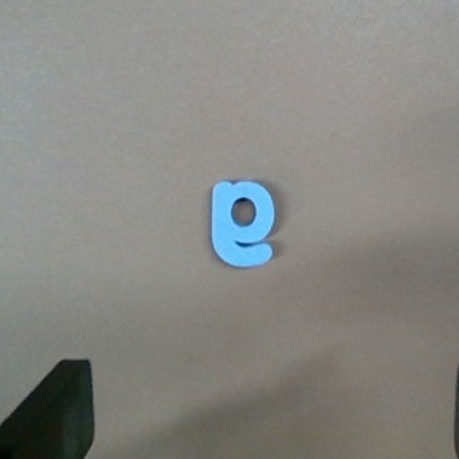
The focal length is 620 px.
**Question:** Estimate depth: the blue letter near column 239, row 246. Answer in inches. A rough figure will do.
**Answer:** 9in

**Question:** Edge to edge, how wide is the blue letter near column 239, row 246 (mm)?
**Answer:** 24mm

